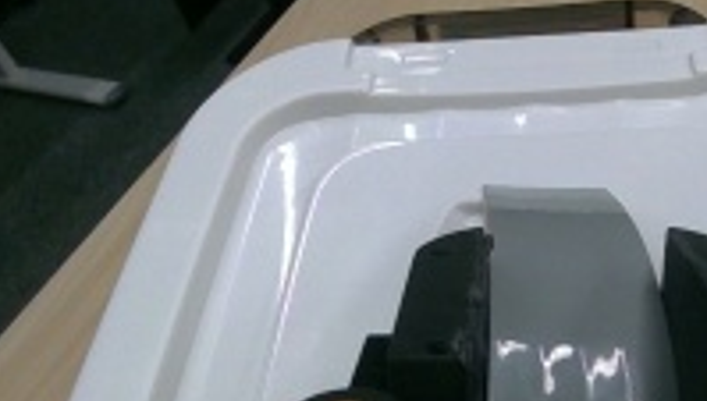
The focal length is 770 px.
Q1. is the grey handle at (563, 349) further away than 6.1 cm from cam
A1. Yes

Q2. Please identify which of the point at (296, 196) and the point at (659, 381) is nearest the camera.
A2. The point at (659, 381)

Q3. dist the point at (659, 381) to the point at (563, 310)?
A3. ~1.3 cm

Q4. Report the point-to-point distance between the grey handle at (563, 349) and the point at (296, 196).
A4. ~10.4 cm

